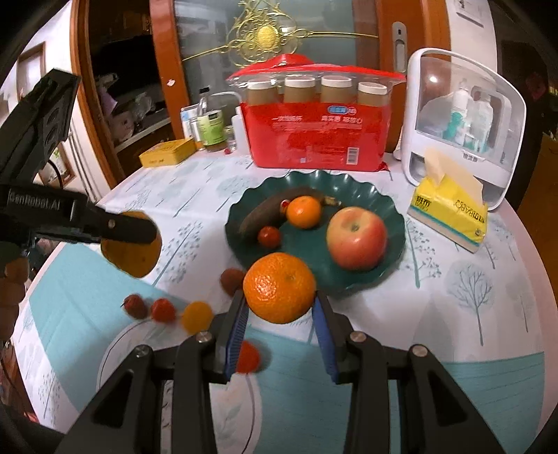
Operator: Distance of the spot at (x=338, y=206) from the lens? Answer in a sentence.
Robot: The distance from the camera to the spot at (x=338, y=206) is 31 centimeters.
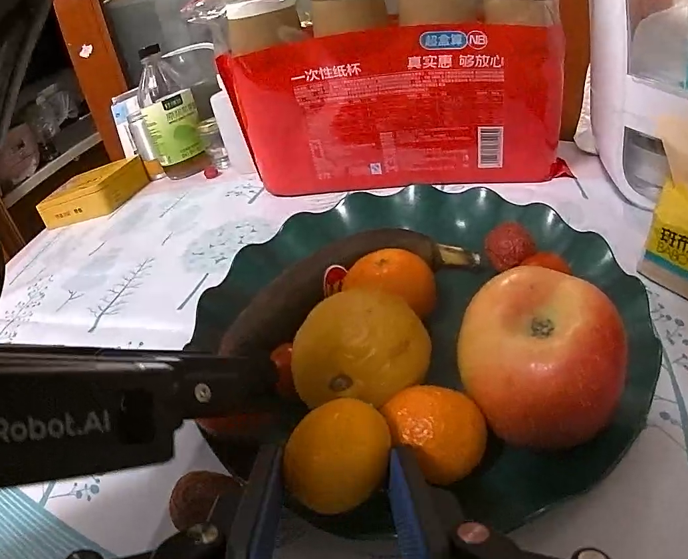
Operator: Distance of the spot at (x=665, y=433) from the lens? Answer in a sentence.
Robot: The distance from the camera to the spot at (x=665, y=433) is 13 centimeters.
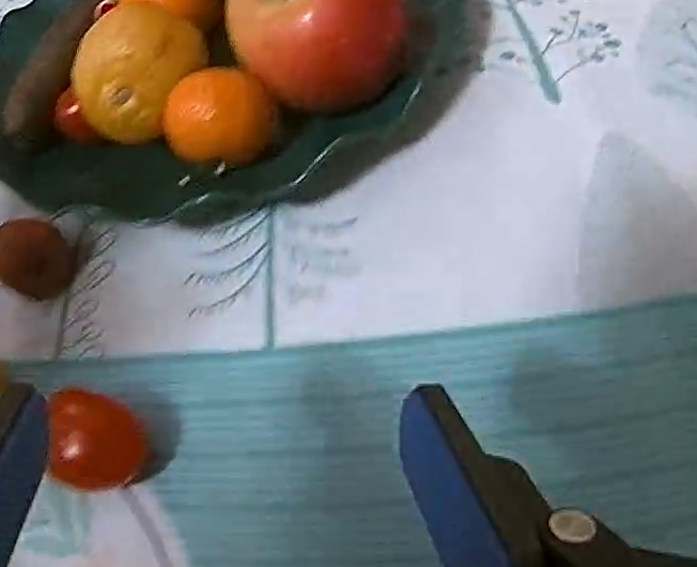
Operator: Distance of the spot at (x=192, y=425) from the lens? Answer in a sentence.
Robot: The distance from the camera to the spot at (x=192, y=425) is 20 centimeters.
